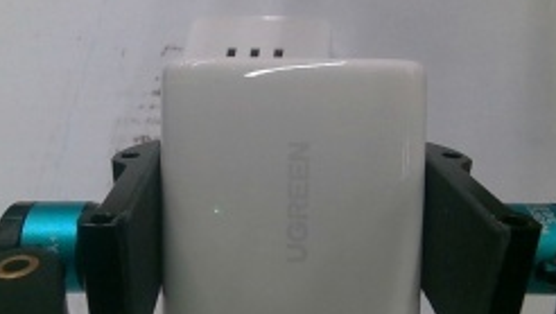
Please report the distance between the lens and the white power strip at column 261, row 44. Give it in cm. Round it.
30

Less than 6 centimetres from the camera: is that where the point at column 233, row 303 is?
no

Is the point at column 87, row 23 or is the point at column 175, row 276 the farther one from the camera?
point at column 87, row 23

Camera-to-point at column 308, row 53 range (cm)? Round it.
29

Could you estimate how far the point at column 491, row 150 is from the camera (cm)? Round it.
28

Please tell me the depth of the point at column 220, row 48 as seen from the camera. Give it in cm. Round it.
30

